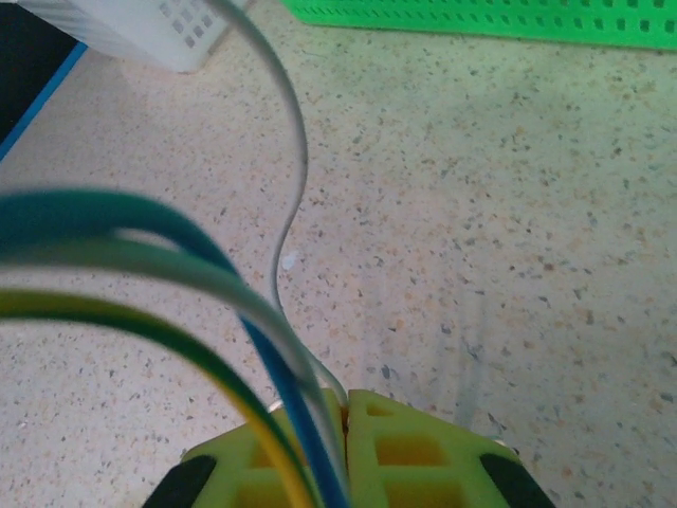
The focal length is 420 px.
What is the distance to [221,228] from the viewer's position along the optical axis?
0.228 meters

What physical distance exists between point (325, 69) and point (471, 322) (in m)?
0.181

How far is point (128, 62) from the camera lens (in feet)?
1.333

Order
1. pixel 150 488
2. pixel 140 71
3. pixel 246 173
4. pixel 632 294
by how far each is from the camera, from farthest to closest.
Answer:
pixel 140 71, pixel 246 173, pixel 150 488, pixel 632 294

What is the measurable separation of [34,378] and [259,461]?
251 millimetres

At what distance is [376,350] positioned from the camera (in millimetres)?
155

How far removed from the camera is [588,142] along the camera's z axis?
0.152m

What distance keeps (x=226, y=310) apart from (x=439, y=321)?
0.104m

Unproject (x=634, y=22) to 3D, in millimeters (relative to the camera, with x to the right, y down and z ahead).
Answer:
(101, -81, 141)

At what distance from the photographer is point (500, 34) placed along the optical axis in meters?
0.184

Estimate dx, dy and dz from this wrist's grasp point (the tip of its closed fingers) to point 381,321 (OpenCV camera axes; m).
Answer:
(0.014, -0.010, 0.066)

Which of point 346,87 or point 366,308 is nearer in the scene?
point 366,308

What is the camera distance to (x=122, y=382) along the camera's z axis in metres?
0.211

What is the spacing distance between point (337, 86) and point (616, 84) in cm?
13.6

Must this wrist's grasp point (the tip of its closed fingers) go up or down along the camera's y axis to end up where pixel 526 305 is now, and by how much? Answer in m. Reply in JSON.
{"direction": "up", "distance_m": 0.019}

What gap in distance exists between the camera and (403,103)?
0.675ft

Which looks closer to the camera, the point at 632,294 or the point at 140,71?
the point at 632,294

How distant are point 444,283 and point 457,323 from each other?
16mm

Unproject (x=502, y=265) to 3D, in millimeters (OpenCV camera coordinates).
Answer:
(58, 2, 147)

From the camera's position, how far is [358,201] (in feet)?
0.628

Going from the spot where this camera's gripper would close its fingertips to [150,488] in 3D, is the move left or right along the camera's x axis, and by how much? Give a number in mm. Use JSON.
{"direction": "left", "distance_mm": 82}

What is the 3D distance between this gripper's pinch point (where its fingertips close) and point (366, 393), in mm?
9

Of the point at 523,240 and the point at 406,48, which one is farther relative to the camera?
the point at 406,48

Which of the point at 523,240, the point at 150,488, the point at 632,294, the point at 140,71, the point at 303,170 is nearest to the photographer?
the point at 632,294

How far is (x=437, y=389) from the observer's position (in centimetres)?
13.9

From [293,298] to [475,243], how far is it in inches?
3.16

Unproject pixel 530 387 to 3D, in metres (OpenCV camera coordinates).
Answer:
(0.059, 0.040, 0.126)
